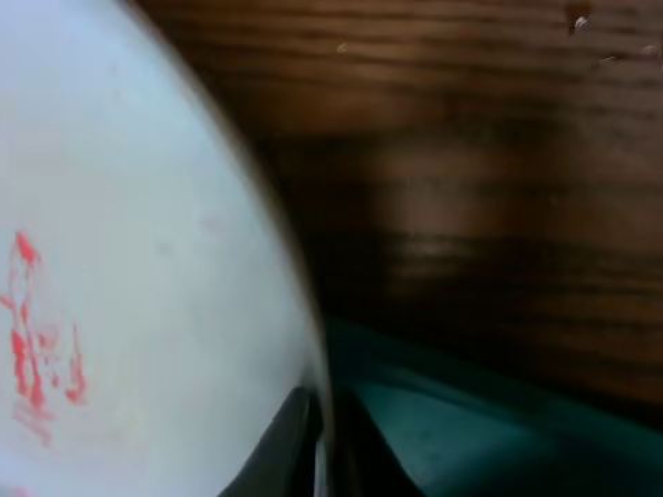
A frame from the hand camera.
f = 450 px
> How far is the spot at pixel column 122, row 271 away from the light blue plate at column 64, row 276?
2.0 centimeters
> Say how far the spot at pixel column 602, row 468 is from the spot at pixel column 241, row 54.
12.2 centimeters
